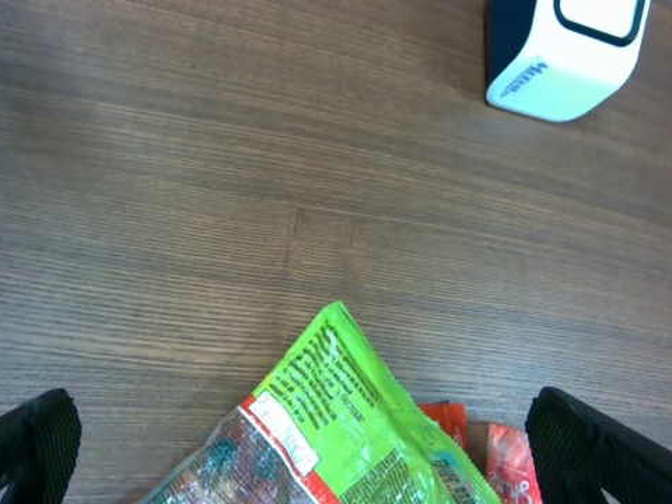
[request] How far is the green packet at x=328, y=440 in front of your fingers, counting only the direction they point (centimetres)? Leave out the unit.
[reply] 9.2
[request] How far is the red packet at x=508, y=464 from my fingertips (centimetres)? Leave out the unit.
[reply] 21.9
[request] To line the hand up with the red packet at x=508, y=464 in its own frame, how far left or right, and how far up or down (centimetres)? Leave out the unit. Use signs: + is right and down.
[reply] 11.6, 15.0
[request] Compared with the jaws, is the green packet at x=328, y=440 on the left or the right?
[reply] right
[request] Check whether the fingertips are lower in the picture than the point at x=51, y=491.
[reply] no
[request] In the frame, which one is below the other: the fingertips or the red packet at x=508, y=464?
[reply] the red packet at x=508, y=464
